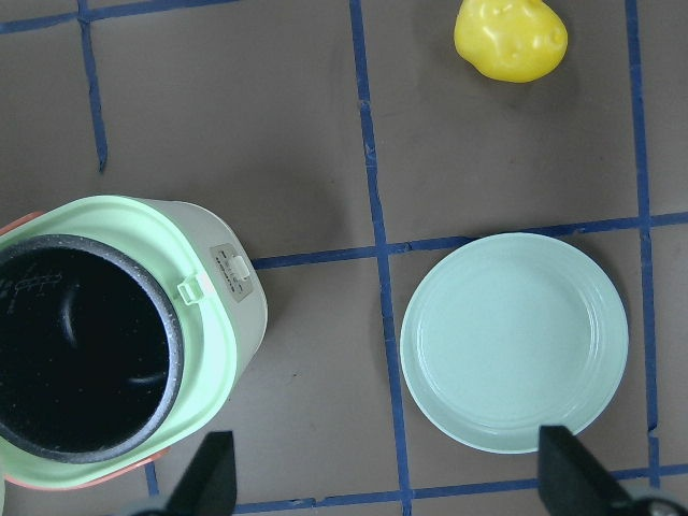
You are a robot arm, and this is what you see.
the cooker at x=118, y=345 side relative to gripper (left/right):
Left.
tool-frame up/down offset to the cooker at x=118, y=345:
37 millimeters down.
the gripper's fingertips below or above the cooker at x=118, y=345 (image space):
Below.
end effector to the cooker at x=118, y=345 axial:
248 millimeters.
